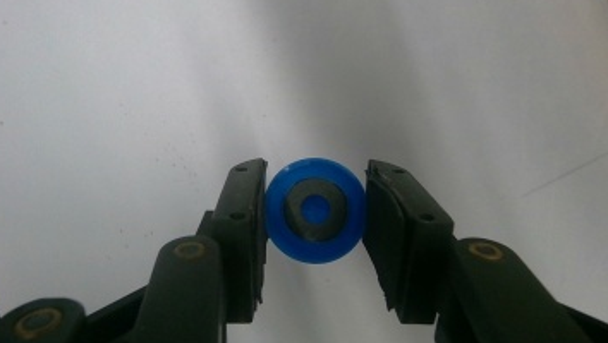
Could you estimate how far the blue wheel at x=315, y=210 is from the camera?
4.0 inches.
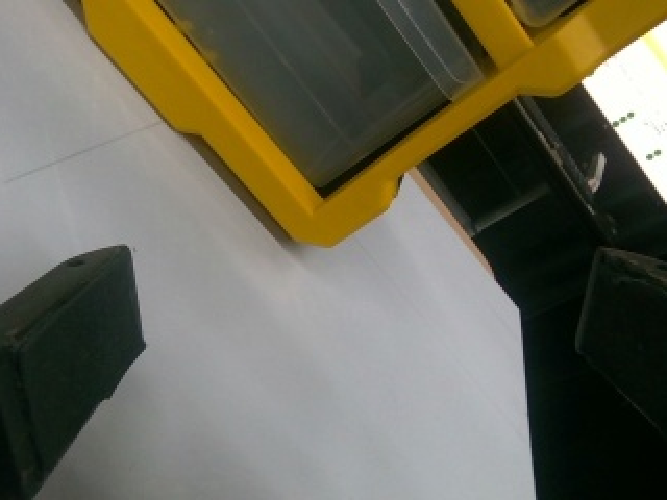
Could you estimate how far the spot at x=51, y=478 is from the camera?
3.8 inches.
